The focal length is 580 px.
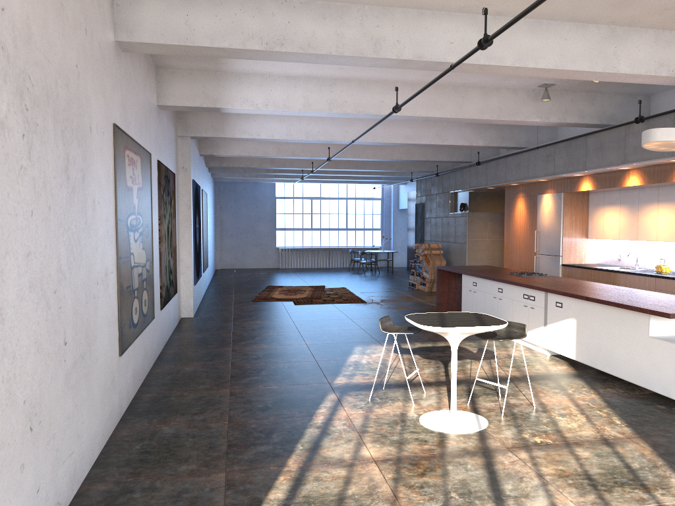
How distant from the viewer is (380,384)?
21.6 ft

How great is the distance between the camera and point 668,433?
5052 mm

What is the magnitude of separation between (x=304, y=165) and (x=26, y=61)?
1425 centimetres

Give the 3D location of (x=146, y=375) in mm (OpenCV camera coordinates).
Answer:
(-2561, 1309, 6935)

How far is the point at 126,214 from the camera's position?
18.9ft

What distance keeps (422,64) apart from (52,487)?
4960 millimetres

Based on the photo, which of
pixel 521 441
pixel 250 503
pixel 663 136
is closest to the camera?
pixel 250 503

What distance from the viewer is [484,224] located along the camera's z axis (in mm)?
14993

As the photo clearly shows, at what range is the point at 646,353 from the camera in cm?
605

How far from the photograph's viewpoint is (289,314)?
11.7 meters

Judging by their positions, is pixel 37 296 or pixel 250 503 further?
pixel 250 503

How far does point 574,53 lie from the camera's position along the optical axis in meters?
6.28

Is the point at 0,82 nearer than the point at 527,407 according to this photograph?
Yes

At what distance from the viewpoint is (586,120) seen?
956cm

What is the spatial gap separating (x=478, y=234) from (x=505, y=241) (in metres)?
1.19

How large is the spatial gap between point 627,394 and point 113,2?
6380 mm

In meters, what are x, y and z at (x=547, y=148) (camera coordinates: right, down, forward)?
(3.49, -2.21, 11.02)

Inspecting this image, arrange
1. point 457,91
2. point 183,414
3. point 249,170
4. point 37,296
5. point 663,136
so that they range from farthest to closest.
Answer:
point 249,170 > point 457,91 > point 663,136 > point 183,414 > point 37,296

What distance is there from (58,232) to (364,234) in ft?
71.9

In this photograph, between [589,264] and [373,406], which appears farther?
[589,264]

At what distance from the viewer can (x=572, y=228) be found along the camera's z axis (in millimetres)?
11461

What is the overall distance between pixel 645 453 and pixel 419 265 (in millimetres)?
11917

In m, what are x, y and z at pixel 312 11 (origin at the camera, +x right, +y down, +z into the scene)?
(-0.49, -2.47, 5.67)
